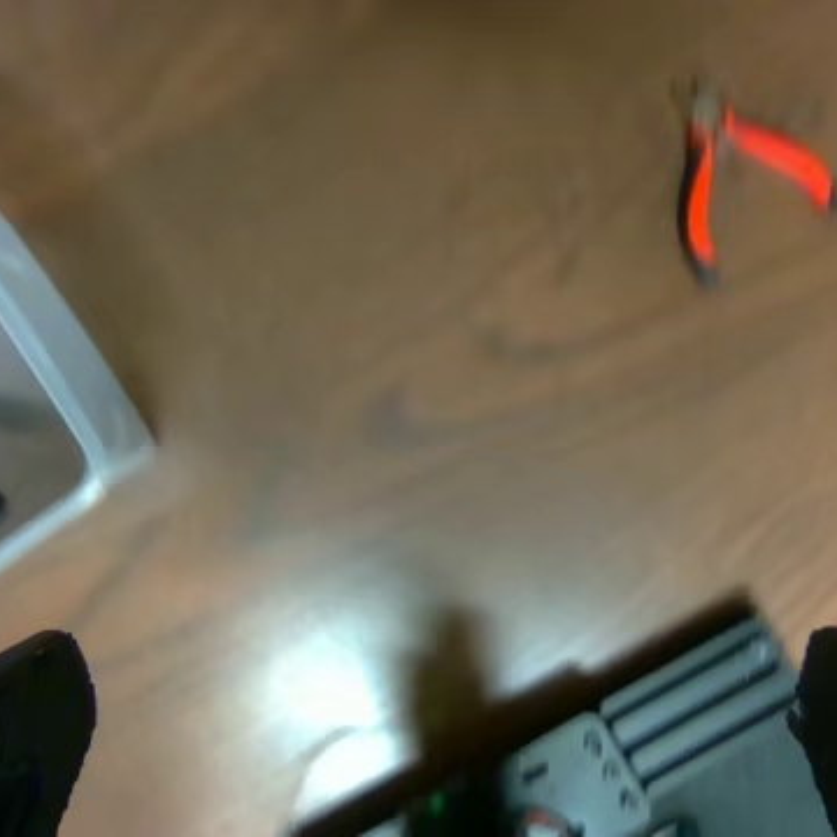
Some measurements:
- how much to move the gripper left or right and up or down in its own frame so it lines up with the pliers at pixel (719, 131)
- 15.4 cm right; 4.2 cm up
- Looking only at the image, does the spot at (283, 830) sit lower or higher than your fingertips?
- lower
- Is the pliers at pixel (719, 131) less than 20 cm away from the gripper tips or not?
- no
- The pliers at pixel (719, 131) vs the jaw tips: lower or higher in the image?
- higher
